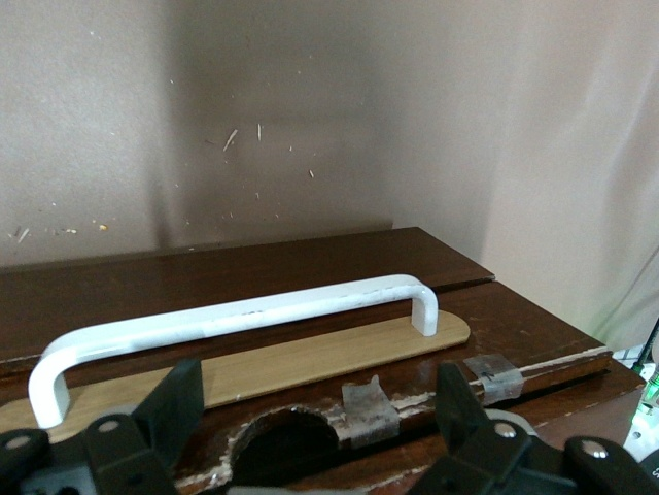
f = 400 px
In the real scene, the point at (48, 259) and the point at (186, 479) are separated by 21 cm, point to point.
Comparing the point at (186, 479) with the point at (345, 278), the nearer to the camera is the point at (186, 479).
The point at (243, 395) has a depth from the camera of 16 cm.
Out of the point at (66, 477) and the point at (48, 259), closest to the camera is the point at (66, 477).
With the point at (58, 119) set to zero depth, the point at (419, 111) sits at 8 cm.
